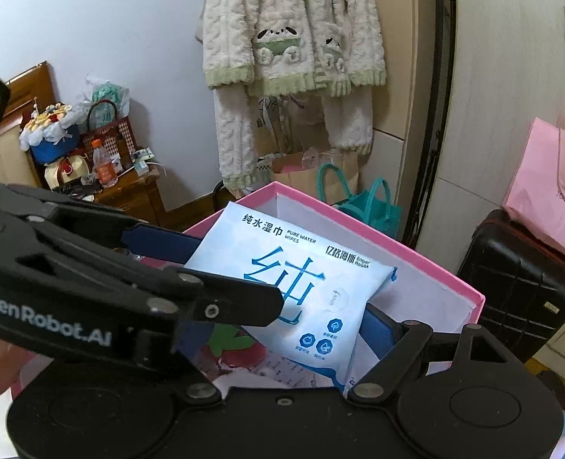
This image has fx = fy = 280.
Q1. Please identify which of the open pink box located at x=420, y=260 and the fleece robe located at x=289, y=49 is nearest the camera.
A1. The open pink box

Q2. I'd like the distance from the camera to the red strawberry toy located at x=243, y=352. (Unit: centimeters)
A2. 21.5 centimeters

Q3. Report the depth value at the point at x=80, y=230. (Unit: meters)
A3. 0.122 meters

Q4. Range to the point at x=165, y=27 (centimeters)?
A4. 90.6 centimeters

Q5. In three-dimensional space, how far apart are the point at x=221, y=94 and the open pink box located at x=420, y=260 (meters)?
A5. 0.703 meters

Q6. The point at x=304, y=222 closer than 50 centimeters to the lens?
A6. Yes

